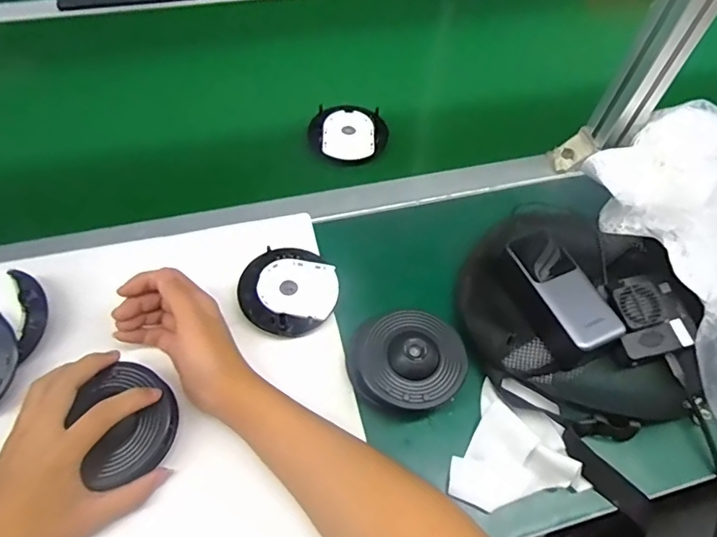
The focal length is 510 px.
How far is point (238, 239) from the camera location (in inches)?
20.92

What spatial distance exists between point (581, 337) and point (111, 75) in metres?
0.783

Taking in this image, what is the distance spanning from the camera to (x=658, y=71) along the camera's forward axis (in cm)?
50.5

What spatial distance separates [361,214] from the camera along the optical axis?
1.893 feet

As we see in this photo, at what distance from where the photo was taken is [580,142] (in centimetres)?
60.3

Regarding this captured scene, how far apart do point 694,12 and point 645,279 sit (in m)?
0.242

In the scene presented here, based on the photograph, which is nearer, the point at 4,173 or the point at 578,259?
the point at 578,259

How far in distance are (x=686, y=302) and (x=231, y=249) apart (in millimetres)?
439

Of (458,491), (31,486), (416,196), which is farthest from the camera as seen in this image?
(416,196)

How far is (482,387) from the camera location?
1.499ft

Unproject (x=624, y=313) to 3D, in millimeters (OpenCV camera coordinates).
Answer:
(242, 41, 464)

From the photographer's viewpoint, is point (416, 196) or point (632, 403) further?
point (416, 196)

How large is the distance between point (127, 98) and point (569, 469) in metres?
0.830

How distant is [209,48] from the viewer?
0.834m

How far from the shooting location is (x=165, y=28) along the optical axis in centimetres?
78.6

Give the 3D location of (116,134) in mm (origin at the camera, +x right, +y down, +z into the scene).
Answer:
(-414, -230, 885)

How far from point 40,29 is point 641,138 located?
0.811m

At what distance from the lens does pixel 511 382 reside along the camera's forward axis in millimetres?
466

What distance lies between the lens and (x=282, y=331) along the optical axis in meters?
0.474

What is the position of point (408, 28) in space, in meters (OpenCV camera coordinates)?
(0.085, -0.413, 0.882)

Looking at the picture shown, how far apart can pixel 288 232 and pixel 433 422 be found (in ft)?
0.787

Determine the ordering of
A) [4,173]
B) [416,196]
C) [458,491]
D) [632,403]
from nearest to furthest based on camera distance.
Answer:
1. [458,491]
2. [632,403]
3. [416,196]
4. [4,173]

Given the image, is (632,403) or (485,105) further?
(485,105)
